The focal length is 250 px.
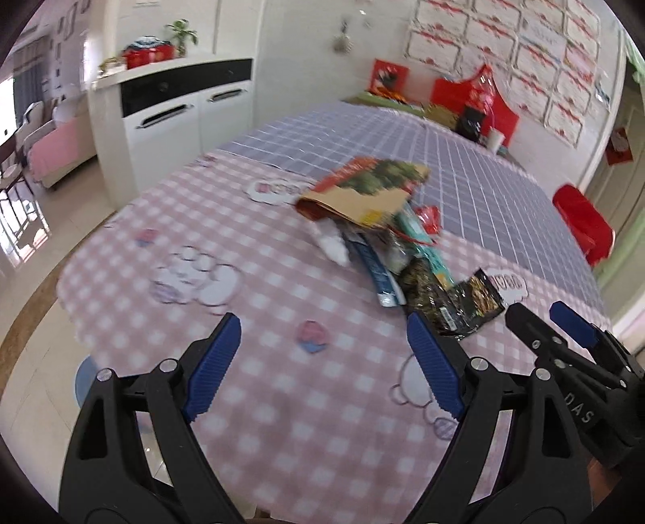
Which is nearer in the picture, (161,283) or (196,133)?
(161,283)

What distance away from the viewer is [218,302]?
0.177m

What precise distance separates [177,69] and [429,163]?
1.057 metres

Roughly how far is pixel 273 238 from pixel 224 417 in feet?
0.542

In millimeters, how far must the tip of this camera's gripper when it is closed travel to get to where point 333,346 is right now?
52

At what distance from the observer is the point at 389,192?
8.93 inches

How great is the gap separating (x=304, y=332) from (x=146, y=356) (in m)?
0.121

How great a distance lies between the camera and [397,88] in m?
0.961

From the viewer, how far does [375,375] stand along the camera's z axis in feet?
0.511

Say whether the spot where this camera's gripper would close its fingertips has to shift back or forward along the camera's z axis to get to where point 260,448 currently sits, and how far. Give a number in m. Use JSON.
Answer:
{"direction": "back", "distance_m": 0.022}

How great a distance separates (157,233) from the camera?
21.3cm

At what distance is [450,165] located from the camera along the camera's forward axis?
0.494 metres

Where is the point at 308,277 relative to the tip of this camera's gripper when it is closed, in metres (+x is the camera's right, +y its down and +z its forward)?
(-0.013, -0.011, 0.080)

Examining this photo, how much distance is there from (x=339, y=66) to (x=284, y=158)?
108.1cm

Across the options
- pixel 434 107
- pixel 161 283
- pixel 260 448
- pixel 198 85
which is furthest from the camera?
pixel 198 85

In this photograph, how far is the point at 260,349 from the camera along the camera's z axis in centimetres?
15.8

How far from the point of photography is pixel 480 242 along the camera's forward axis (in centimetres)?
29.5

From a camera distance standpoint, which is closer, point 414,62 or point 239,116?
point 414,62

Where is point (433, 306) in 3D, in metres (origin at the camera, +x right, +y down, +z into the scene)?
(0.088, 0.047, 0.184)

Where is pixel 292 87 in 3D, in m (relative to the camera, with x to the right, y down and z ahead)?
(-0.183, -0.928, 1.208)

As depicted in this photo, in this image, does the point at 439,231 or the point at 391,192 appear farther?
the point at 439,231

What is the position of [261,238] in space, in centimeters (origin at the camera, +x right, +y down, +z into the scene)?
(-6.0, -1.0, 23.3)

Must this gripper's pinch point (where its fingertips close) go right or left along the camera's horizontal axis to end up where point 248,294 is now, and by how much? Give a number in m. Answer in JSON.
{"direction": "left", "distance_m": 0.060}

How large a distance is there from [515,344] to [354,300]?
0.180 m

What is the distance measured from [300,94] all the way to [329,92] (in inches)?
6.93

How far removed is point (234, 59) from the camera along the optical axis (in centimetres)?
99.1

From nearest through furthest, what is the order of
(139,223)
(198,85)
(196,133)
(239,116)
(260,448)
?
(260,448), (139,223), (198,85), (196,133), (239,116)
